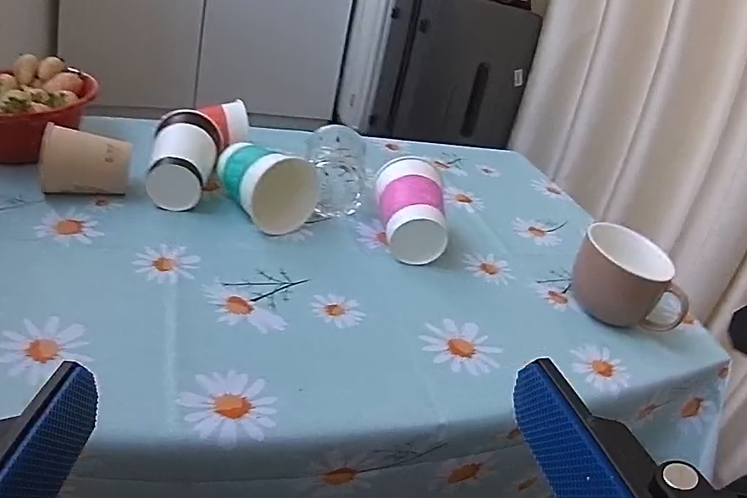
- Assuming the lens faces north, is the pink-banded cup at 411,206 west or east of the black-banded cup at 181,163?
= east
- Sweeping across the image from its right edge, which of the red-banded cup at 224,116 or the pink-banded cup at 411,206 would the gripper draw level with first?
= the pink-banded cup
